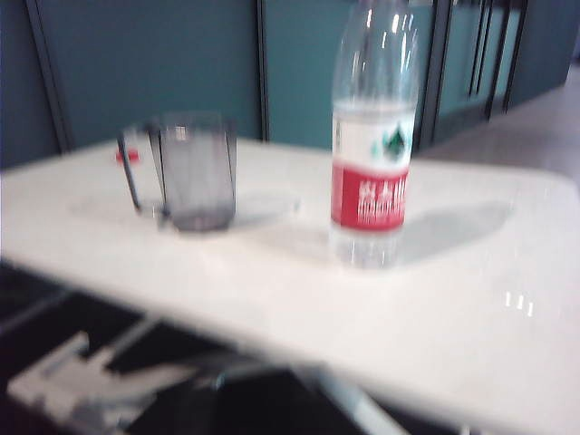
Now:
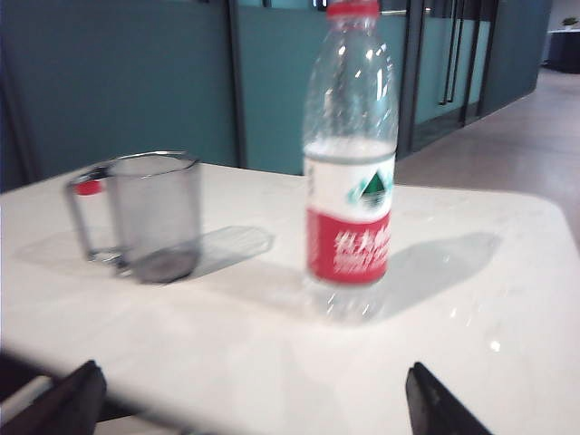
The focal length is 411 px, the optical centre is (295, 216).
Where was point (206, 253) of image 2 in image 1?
[239, 213]
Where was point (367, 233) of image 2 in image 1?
[387, 183]
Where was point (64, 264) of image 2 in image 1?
[113, 218]
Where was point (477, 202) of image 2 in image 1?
[494, 177]
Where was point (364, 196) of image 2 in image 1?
[386, 151]
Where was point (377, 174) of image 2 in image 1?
[398, 130]
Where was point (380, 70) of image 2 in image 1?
[404, 35]
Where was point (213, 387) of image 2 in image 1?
[250, 311]
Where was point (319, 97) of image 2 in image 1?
[348, 60]
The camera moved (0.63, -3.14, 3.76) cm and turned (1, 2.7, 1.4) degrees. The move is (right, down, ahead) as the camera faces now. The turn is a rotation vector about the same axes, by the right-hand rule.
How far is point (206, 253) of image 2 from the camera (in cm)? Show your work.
Match in image 1: (239, 213)
Lens distortion: small
With the camera's turn undone = (239, 213) rotated by (-1, -2.7, -1.4) degrees = (219, 222)
Disparity in y = 222 − 253 = -31 px
Pixels from centre = 222 − 216 = 6 px
Depth = (focal length × move down − pixels from centre × move ahead) ÷ disparity = (411 × (-3.14) − 6 × 3.76) ÷ (-31) = (-1290.54 − 22.56) ÷ (-31) = -1313.1 ÷ (-31) = 42.4 cm
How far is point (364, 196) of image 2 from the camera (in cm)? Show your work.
Match in image 1: (386, 151)
Lens distortion: small
With the camera's turn undone = (386, 151) rotated by (-1, -2.7, -1.4) degrees = (364, 157)
Disparity in y = 157 − 196 = -39 px
Pixels from centre = 157 − 216 = -59 px
Depth = (focal length × move down − pixels from centre × move ahead) ÷ disparity = (411 × (-3.14) − (-59) × 3.76) ÷ (-39) = (-1290.54 − (-221.84)) ÷ (-39) = -1068.7 ÷ (-39) = 27.4 cm
